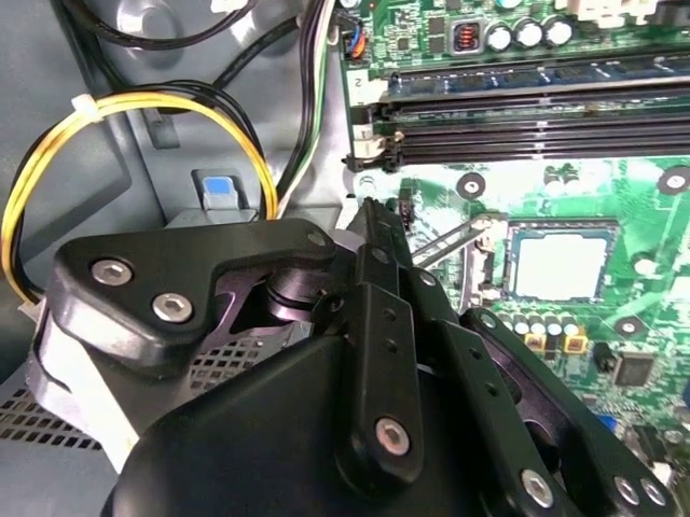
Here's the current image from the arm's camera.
Can you tell me which is farther away, the surface at <510, 436> or the surface at <271, 158>?

The surface at <271, 158>.

Say the depth of the surface at <77, 480>. Report lengths in inches.

3.9 inches.

Is it the surface at <202, 73> or the surface at <291, 393> that's closer to the camera?

The surface at <291, 393>.

Looking at this photo, what's the depth of the surface at <289, 259> (inches)?

4.2 inches.

